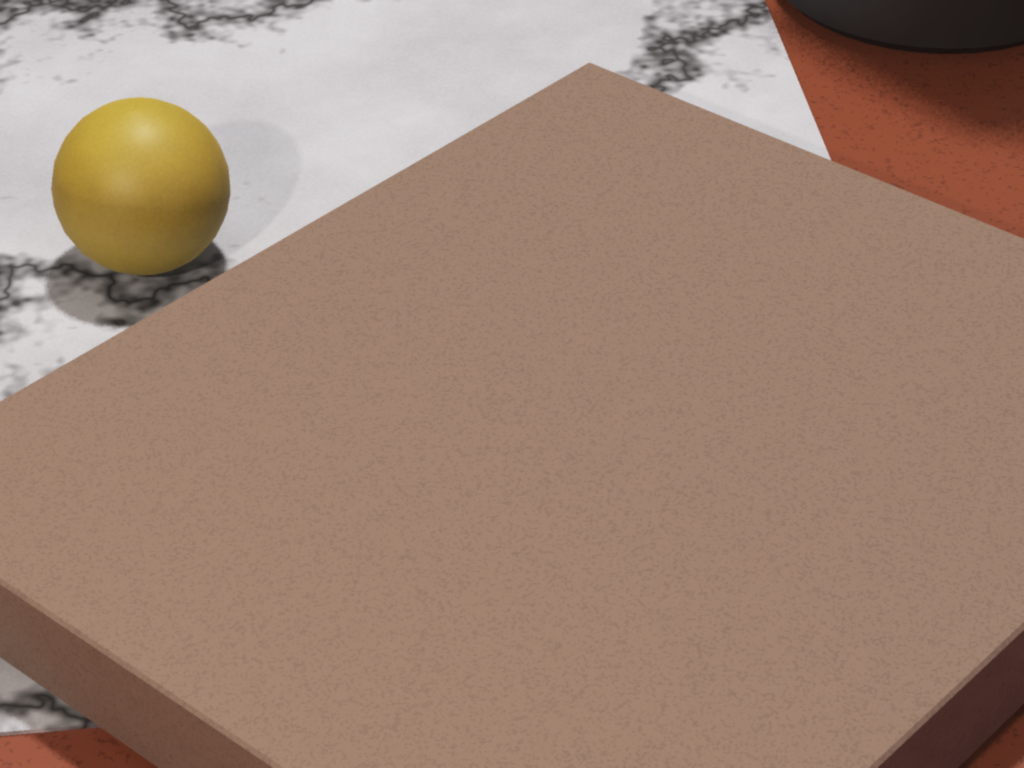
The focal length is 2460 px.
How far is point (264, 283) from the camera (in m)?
0.582
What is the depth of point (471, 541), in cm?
50.4
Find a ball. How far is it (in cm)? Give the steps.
Pixel: (140, 186)
Opposite edges: (51, 186), (229, 186)
Span in the image = 229 - 51 = 178 px
Physical span ≈ 4.4 cm
Distance = focal length * physical span / span in the image = 2460 * 4.4 / 178 = 60.8 cm
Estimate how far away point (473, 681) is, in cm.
47.0
